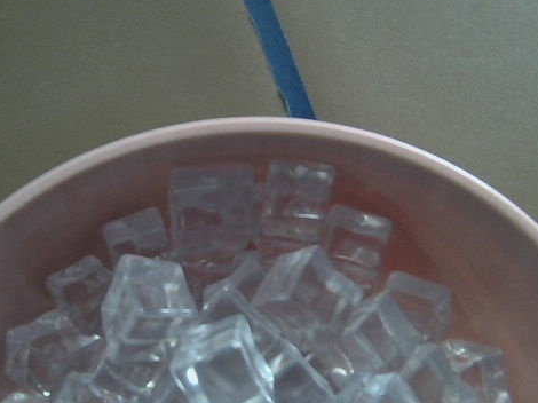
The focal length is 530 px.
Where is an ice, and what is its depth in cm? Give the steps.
Position in the image: (77, 286)
Opposite edges: (65, 314), (109, 270)
Size in the image = √((109 - 65)² + (314 - 270)²) = 62 px
Real size ≈ 2.1 cm
Distance from the camera = focal length × real size / size in the image = 530 × 2.1 / 62 = 18.0 cm
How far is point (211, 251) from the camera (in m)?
0.164
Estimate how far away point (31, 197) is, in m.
0.121
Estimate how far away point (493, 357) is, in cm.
17.1
